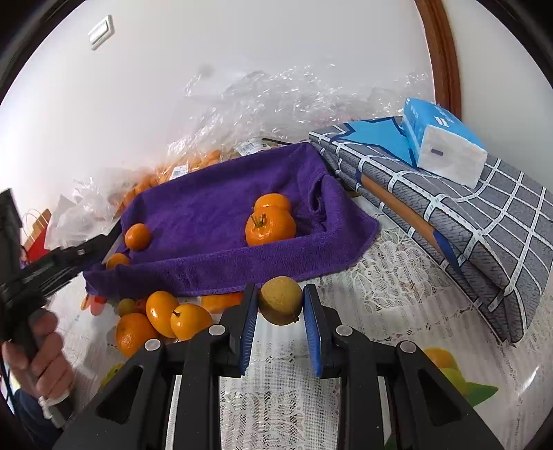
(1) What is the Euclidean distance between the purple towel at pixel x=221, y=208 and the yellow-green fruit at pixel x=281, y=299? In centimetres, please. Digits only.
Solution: 19.6
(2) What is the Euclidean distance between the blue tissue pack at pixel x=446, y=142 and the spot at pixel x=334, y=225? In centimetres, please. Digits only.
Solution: 16.2
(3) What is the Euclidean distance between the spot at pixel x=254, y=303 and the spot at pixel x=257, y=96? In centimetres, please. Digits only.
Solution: 41.4
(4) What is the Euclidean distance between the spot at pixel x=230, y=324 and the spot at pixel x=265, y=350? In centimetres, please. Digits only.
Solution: 6.3
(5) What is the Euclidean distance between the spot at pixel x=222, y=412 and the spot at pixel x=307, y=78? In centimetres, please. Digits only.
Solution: 51.5
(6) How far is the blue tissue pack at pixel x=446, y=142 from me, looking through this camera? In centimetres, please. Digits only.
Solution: 15.6
